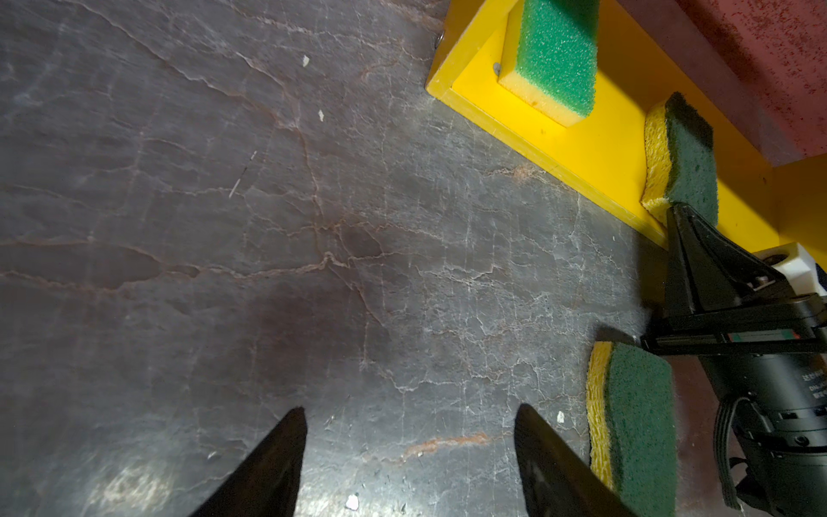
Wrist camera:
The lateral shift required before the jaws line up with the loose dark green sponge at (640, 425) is 15.4 cm right.
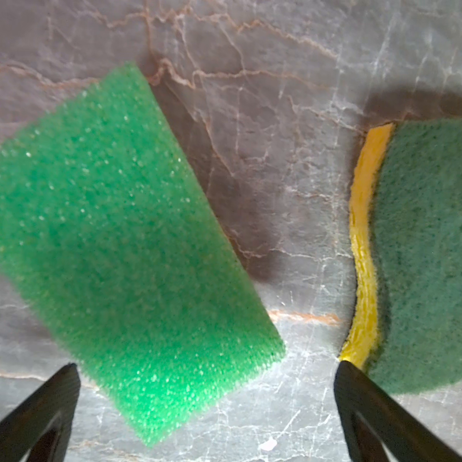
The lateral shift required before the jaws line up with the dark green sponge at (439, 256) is 9.4 cm right.
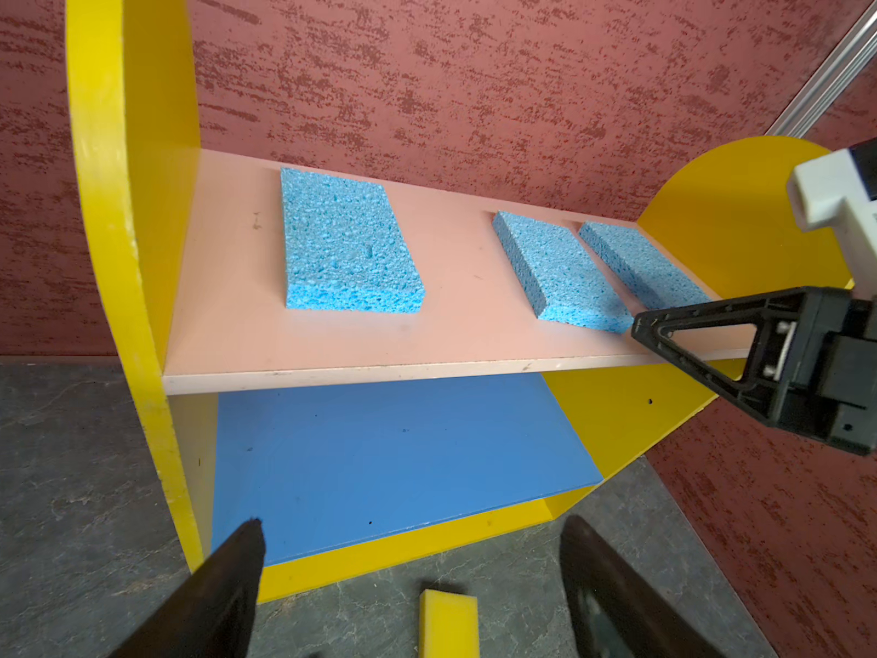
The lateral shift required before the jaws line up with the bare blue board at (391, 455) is 2.4 cm left.
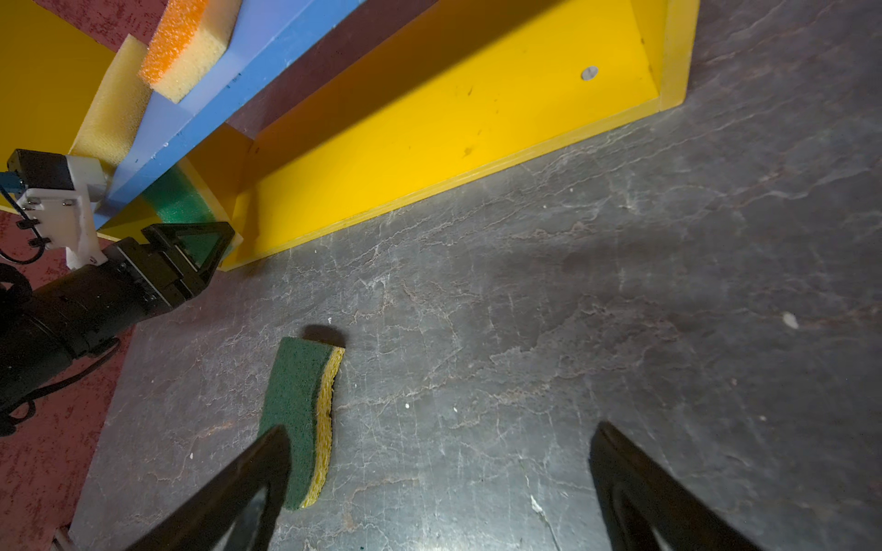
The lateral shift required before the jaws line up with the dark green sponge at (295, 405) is 11.3 cm left.
